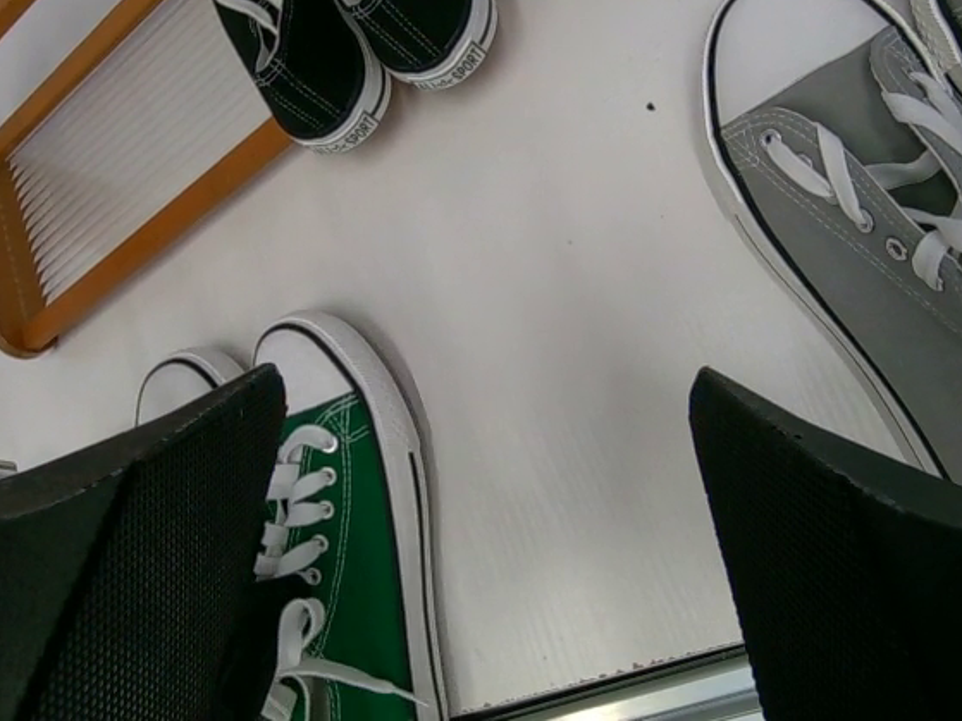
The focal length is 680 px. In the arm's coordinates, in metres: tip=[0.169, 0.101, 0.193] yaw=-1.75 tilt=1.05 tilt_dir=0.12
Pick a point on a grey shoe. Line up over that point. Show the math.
Grey shoe: pixel (892, 229)
Spot straight below the gripper: (674, 385)
Gap right in the picture ~ 0.088 m
Gap up in the picture ~ 0.055 m
Picture right, in the arm's axes = (cos(yaw), sin(yaw)) = (cos(-1.75), sin(-1.75)) = (-0.178, -0.984)
Picture up, in the arm's axes = (-sin(yaw), cos(yaw)) = (0.984, -0.178)
Move = gap right * picture right + gap up * picture up = 0.088 * (-0.178, -0.984) + 0.055 * (0.984, -0.178) = (0.038, -0.096) m
Target = tip + move = (0.169, 0.101) + (0.038, -0.096) = (0.207, 0.005) m
Distance to move = sqrt(0.038**2 + (-0.096)**2) = 0.103 m
Lined up already (within 0.02 m)? 0.103 >= 0.02, so no
